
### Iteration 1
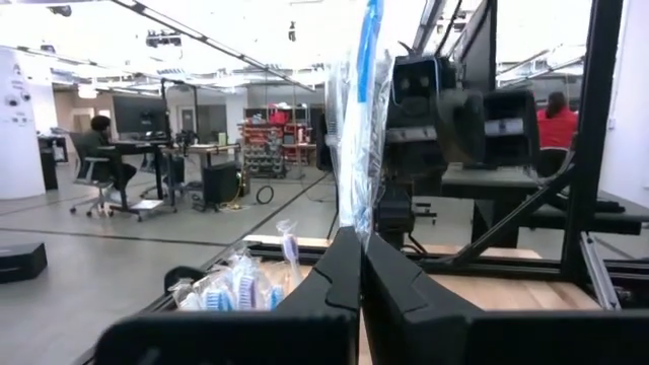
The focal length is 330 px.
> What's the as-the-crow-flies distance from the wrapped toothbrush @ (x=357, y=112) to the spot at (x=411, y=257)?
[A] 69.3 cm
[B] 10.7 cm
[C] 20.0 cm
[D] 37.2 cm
[A]

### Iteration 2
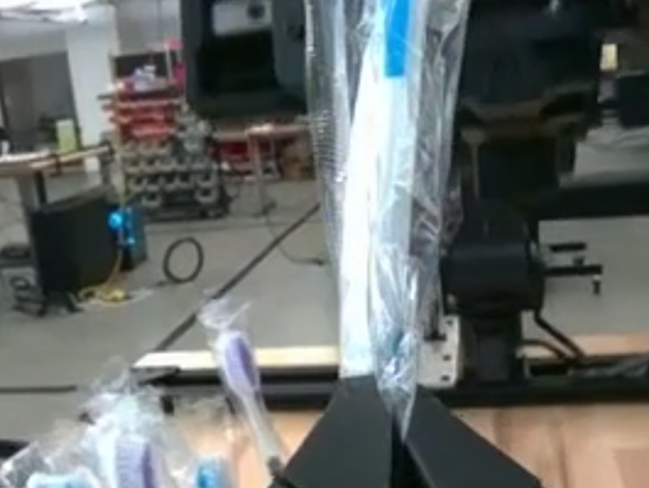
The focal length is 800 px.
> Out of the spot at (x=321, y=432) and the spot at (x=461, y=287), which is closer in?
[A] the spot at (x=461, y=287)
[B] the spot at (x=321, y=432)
[B]
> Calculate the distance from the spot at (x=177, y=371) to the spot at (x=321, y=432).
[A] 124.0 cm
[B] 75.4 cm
[B]
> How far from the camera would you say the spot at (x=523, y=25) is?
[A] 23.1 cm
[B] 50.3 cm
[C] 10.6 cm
[A]
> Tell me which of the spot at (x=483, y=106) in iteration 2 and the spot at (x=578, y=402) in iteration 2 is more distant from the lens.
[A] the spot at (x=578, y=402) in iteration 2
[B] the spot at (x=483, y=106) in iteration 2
[A]
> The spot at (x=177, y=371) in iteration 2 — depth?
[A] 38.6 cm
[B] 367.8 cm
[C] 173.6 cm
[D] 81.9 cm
[D]
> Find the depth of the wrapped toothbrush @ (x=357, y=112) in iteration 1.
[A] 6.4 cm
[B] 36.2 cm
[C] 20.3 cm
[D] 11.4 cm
[D]
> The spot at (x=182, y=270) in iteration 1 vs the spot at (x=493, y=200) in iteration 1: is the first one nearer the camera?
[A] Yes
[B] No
[A]
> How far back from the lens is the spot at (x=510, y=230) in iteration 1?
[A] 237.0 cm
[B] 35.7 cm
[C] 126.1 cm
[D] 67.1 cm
[D]
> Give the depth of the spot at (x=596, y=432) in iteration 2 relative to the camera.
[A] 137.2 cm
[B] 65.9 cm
[B]
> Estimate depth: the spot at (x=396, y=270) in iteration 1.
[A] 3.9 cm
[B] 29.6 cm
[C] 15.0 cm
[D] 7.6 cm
[D]
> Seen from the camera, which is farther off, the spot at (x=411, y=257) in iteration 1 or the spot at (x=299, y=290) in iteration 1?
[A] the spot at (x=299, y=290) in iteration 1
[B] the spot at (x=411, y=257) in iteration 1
[B]
